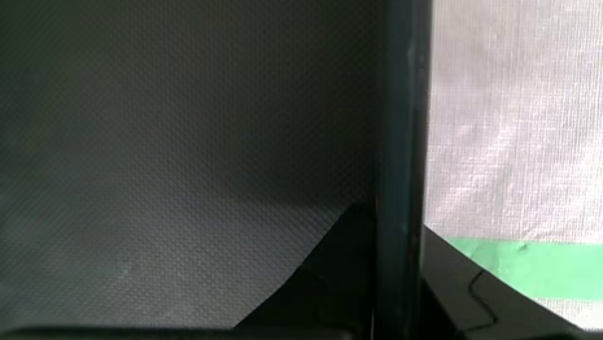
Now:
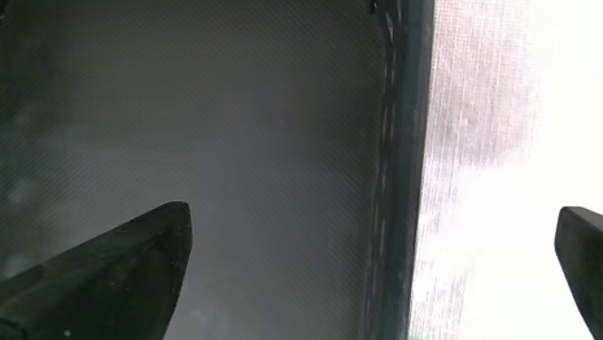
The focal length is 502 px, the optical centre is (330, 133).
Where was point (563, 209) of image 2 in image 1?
moved
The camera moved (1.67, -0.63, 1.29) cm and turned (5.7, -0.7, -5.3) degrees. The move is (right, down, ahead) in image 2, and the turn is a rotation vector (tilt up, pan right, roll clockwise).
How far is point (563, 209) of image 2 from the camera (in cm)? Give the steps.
Match in image 1: it moved, so can't triangulate
Depth ~ 10.5 cm
